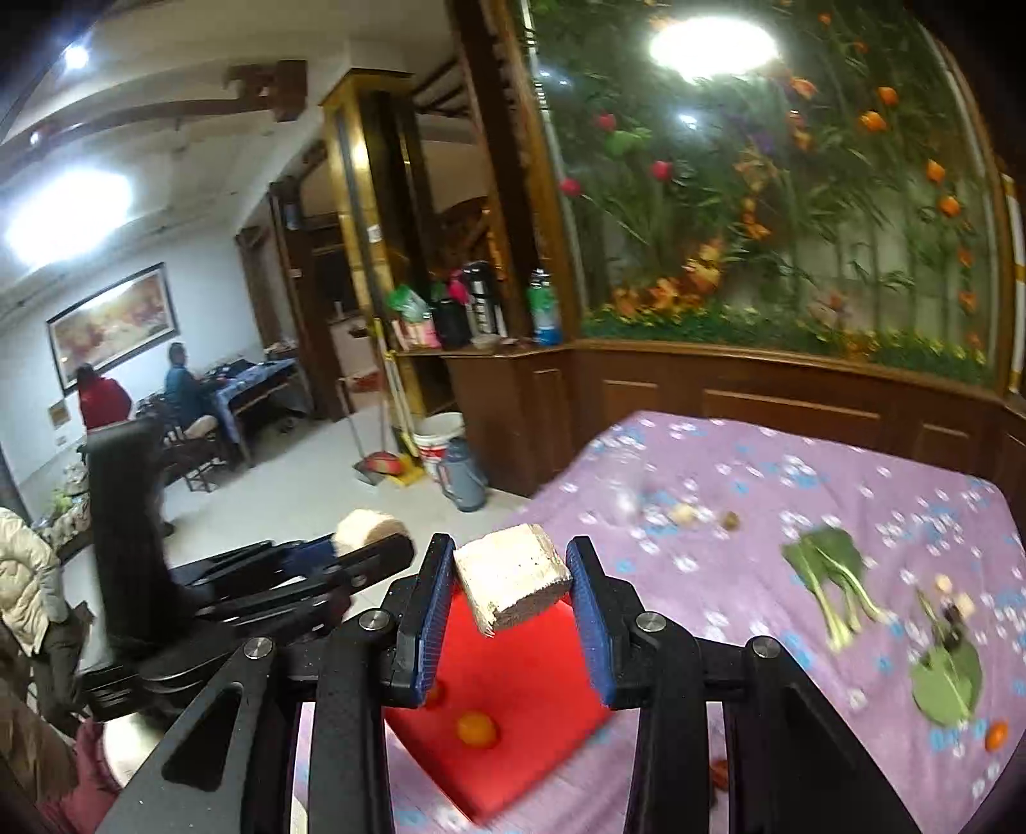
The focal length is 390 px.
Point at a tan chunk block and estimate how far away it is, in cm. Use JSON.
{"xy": [513, 575], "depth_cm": 10.4}
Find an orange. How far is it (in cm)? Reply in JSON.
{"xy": [476, 727], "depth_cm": 27.0}
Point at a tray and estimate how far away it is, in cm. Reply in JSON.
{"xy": [526, 694], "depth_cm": 31.8}
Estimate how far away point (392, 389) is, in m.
2.235
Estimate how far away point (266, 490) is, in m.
2.562
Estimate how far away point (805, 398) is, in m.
1.026
